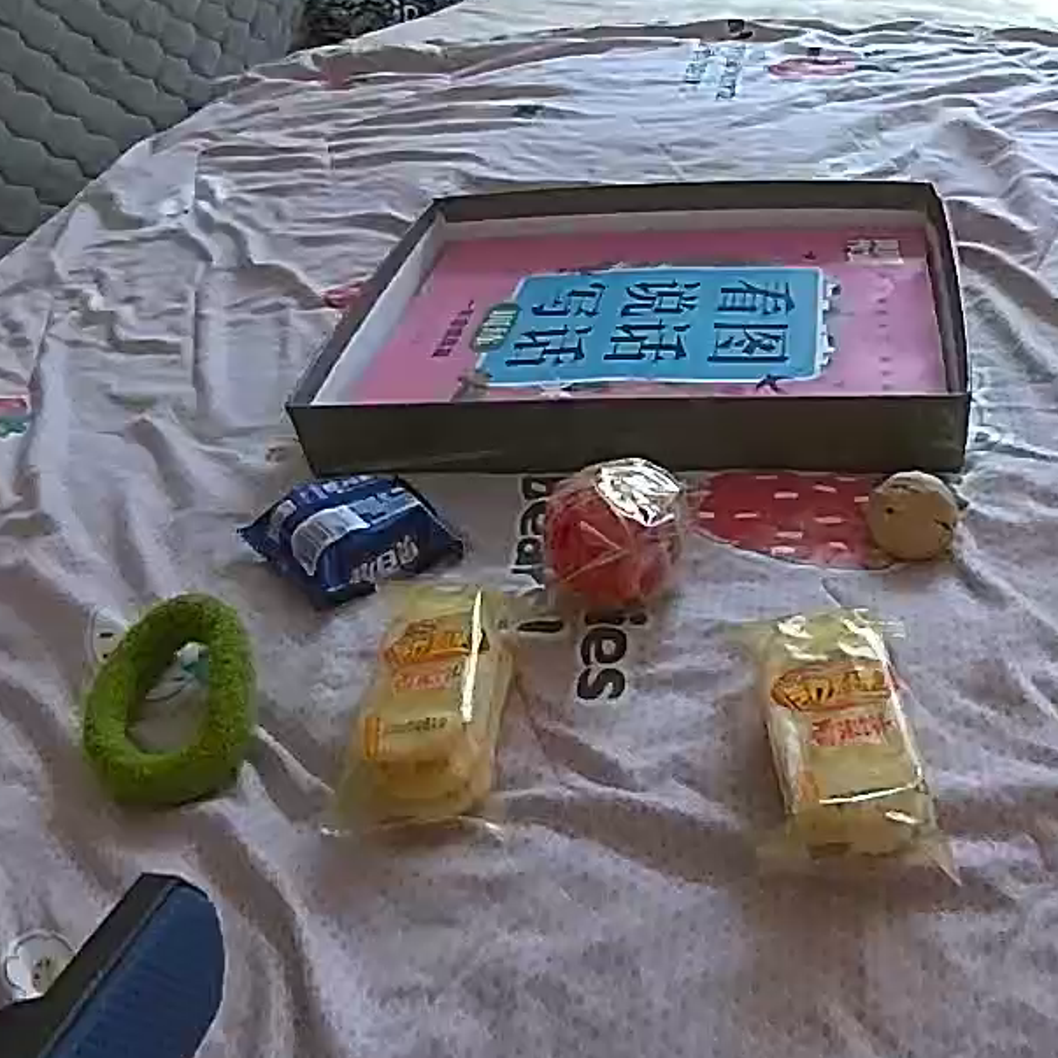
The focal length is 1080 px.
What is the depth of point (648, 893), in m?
0.286
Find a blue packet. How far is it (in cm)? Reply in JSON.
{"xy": [339, 534], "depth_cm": 40.5}
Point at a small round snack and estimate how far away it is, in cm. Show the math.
Position in the image: (613, 525)
Opposite edges: (614, 460), (614, 607)
Size in the image = 607 - 460 = 147 px
True size ≈ 5.1 cm
Distance = focal length · true size / size in the image = 1080 · 5.1 / 147 = 37.5 cm
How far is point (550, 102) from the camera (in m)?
0.823
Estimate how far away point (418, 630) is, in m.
0.350
